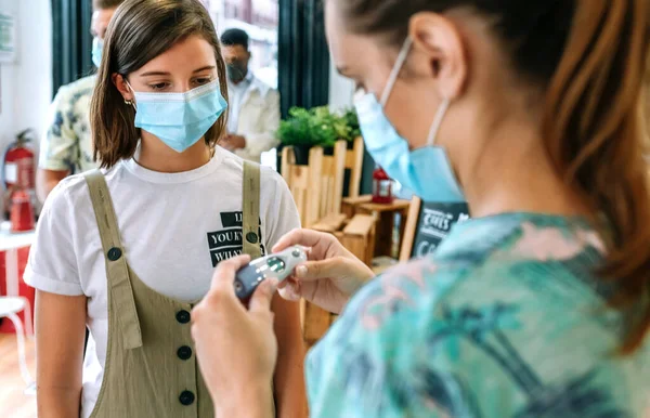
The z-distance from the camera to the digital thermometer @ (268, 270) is 1.37m.
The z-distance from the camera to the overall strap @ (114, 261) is 1.68m.
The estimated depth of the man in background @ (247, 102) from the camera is 4.56m.
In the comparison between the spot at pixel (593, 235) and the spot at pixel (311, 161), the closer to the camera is the spot at pixel (593, 235).
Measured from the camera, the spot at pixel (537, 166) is 1.10m away.
